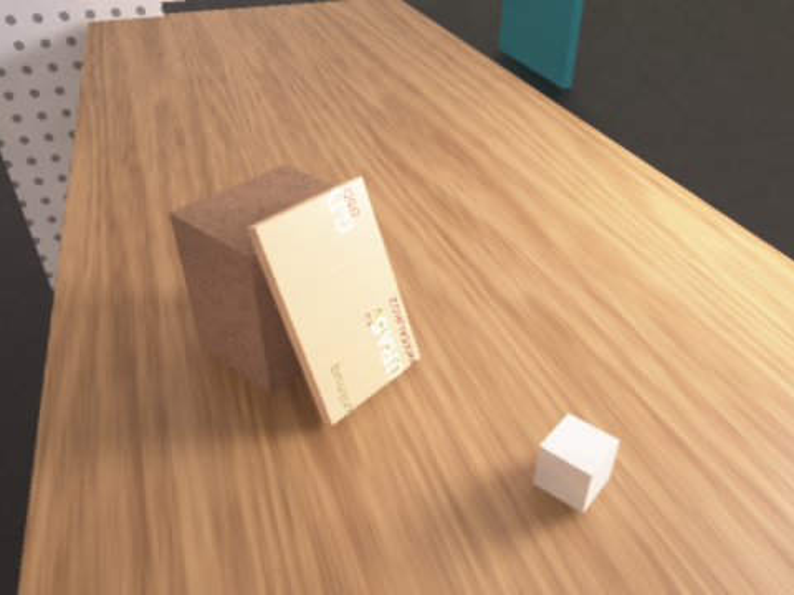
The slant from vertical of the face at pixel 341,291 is 23°.
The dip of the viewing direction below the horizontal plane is 36°.
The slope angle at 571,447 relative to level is 0°.
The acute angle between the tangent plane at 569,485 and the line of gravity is 0°.
